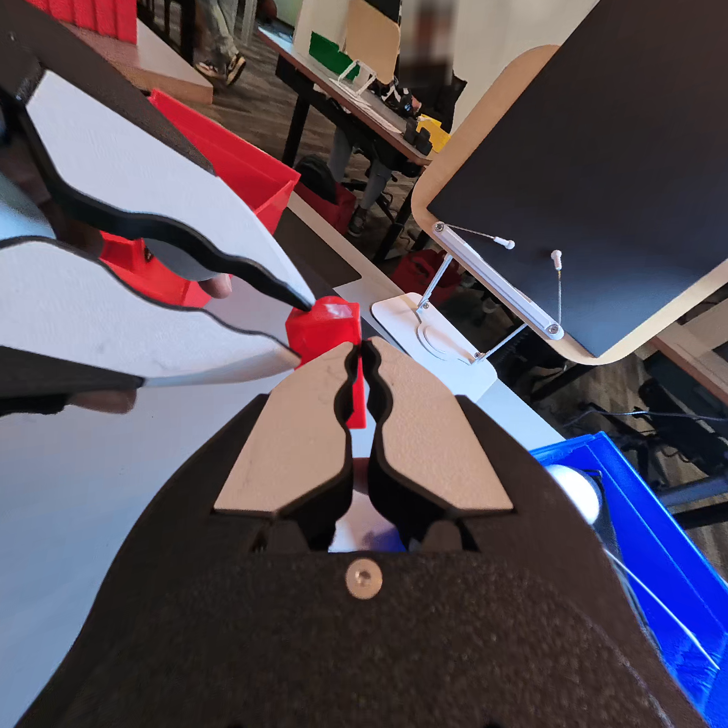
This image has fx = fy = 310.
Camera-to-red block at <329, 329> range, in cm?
~13.0cm.
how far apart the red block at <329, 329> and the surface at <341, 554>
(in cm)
~9.1cm.
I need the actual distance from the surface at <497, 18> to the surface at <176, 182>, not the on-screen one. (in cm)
~502.6cm.
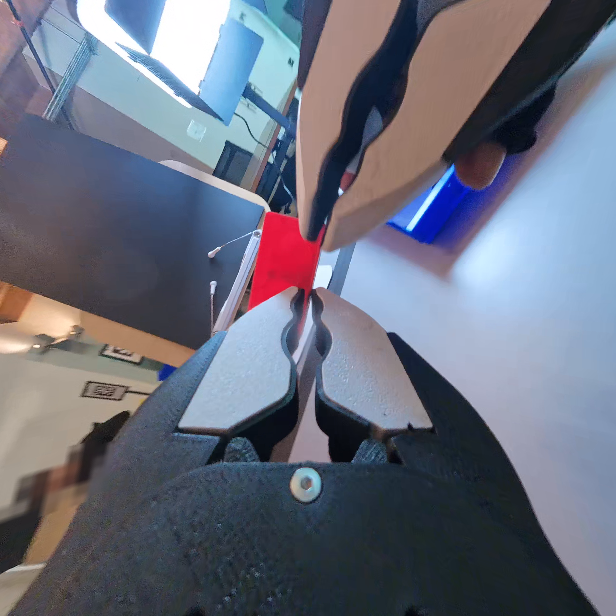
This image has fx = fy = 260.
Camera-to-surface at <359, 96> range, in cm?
~9.3cm.
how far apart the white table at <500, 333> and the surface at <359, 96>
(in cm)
~23.3cm.
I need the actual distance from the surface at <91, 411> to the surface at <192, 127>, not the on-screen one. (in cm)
~459.9cm.
